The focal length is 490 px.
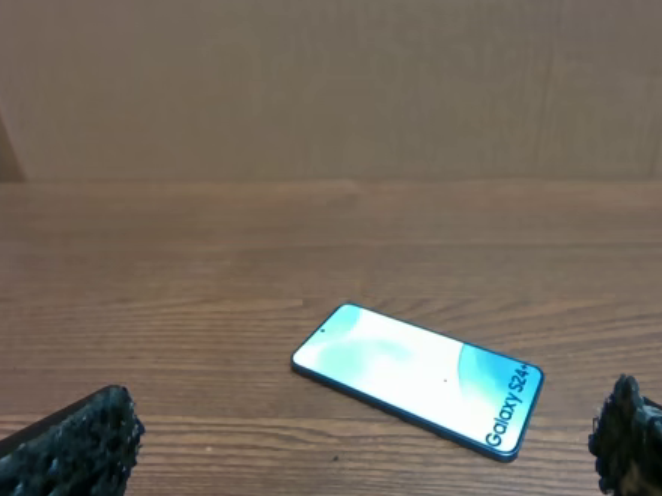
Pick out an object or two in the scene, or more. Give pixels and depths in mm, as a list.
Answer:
- phone (420, 379): 312 mm

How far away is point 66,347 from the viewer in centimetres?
38.3

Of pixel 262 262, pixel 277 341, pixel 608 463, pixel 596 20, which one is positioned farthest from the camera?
pixel 596 20

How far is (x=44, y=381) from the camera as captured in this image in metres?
0.354

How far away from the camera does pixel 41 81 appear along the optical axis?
61.6 centimetres

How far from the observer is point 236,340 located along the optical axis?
1.227 ft

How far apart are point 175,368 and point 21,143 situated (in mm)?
477

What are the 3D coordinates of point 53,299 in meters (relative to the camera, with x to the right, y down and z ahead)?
(-0.236, 0.044, 0.440)

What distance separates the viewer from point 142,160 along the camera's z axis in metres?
0.653

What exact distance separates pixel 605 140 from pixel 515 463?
0.454 meters

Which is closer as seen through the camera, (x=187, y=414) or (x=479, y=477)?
(x=479, y=477)

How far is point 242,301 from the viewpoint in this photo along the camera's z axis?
16.34 inches

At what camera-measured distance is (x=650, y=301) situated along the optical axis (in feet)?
1.217

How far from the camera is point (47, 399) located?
13.33 inches

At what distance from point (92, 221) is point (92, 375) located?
0.865 ft

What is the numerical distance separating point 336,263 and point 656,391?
27.0 centimetres

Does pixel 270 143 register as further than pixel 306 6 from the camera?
Yes

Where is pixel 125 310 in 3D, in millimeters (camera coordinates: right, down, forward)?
(-167, 51, 418)
